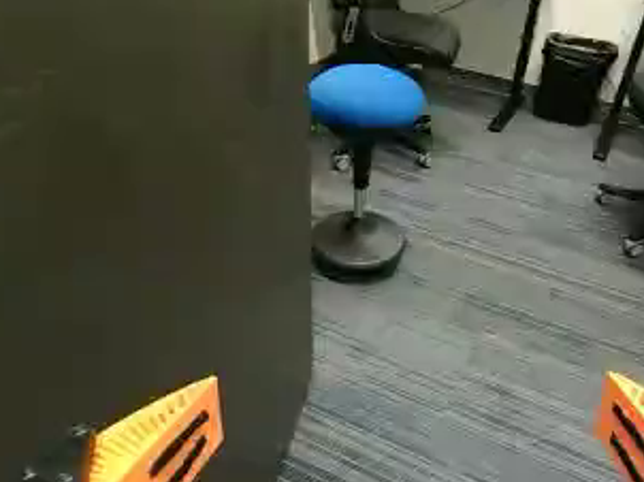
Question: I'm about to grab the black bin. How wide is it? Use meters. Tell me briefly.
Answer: Approximately 0.31 m.

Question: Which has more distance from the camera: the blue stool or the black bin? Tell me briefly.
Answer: That would be the black bin.

